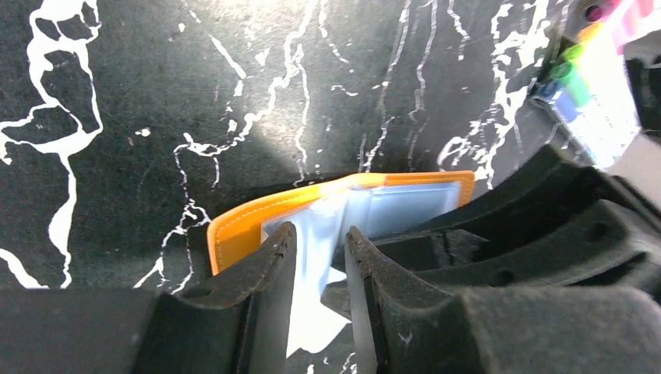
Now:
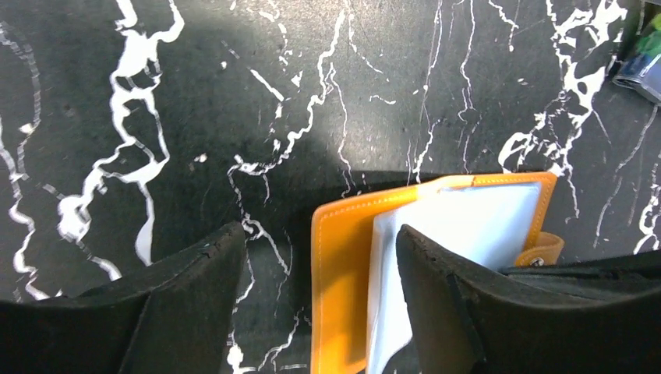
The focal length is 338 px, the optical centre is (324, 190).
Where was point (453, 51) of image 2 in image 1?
[413, 51]
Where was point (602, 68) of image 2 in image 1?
[525, 88]
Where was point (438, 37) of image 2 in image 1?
[402, 36]
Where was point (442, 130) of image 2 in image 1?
[394, 127]
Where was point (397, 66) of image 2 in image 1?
[362, 58]
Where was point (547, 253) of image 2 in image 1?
hidden
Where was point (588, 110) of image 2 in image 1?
[509, 122]
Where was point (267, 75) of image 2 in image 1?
[230, 48]
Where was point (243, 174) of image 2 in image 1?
[192, 155]
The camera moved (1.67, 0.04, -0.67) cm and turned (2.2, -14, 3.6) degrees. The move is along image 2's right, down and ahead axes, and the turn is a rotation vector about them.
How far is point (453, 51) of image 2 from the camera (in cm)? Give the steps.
Match in image 1: (413, 51)
Lens distortion: small
Without the rotation = (413, 51) rotated by (-2.2, 14, -3.6) degrees = (497, 45)
Disparity in x = 497 - 453 = 44 px
Pixels from centre = 497 - 324 = 173 px
Depth = (focal length * move right - pixels from centre * move ahead) / disparity = (338 * 1.67 - 173 * (-0.67)) / 44 = (564.46 - (-115.91)) / 44 = 680.37 / 44 = 15.5 cm
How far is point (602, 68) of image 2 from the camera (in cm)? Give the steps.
Match in image 1: (525, 88)
Lens distortion: small
Without the rotation = (525, 88) rotated by (-2.2, 14, -3.6) degrees = (646, 65)
Disparity in x = 646 - 602 = 44 px
Pixels from centre = 646 - 324 = 322 px
Depth = (focal length * move right - pixels from centre * move ahead) / disparity = (338 * 1.67 - 322 * (-0.67)) / 44 = (564.46 - (-215.74)) / 44 = 780.2 / 44 = 17.7 cm
